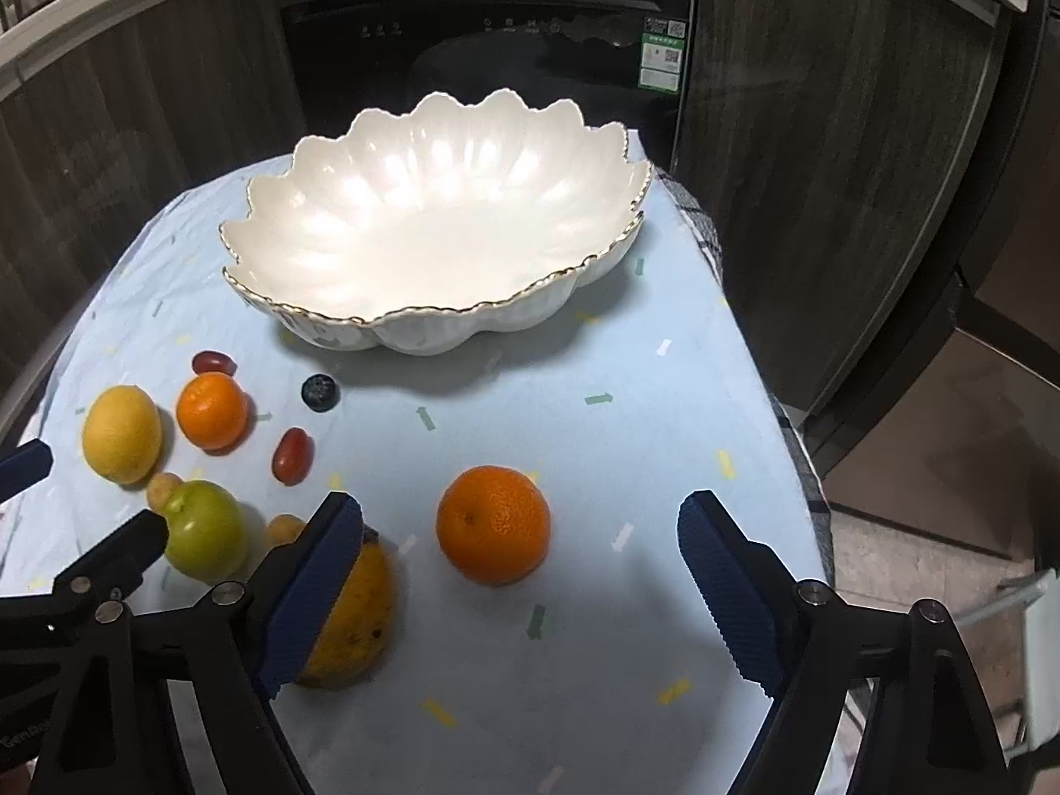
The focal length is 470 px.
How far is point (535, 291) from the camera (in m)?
0.198
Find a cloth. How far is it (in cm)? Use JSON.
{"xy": [581, 696], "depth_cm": 15.0}
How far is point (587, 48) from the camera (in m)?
0.417
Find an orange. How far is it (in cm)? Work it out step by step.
Pixel: (494, 518)
Endpoints: (436, 525), (550, 525)
Size in pixels = 550 − 436 = 114 px
Actual size ≈ 4.4 cm
Depth = focal length × actual size ÷ size in pixels = 470 × 4.4 ÷ 114 = 18.1 cm
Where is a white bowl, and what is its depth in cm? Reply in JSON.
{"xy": [426, 228], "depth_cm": 33.7}
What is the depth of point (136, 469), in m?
0.197
